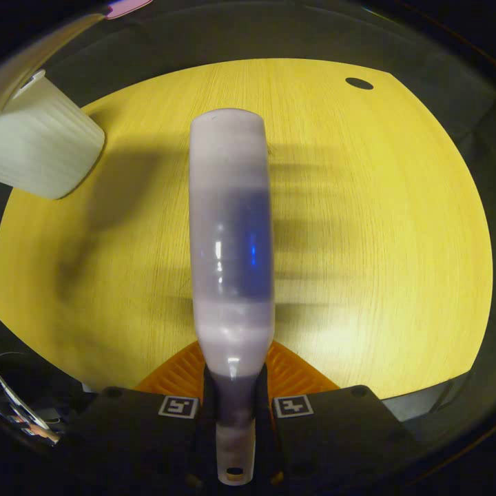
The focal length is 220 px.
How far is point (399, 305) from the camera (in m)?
0.174
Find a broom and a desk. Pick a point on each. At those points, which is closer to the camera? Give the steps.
Broom: pixel (232, 234), depth ~ 9.3 cm
Desk: pixel (380, 262), depth ~ 18.6 cm
Depths: 9.3 < 18.6
Closer: broom
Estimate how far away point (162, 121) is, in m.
0.269
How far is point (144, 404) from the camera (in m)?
0.059
